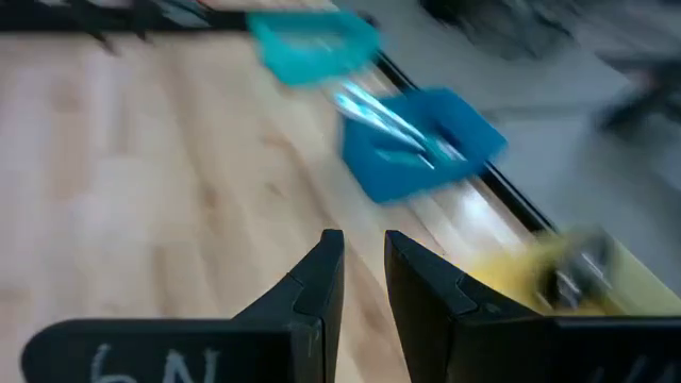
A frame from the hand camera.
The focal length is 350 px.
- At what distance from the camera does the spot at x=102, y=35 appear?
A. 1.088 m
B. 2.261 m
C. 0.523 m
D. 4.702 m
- C
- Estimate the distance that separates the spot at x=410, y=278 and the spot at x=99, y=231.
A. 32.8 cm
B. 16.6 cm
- A
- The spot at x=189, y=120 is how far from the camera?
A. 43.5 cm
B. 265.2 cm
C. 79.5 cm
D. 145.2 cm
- A
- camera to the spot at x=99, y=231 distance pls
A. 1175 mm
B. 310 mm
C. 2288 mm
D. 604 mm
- B
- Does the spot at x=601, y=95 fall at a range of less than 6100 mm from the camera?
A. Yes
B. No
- A
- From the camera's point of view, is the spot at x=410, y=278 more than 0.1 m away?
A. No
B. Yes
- A
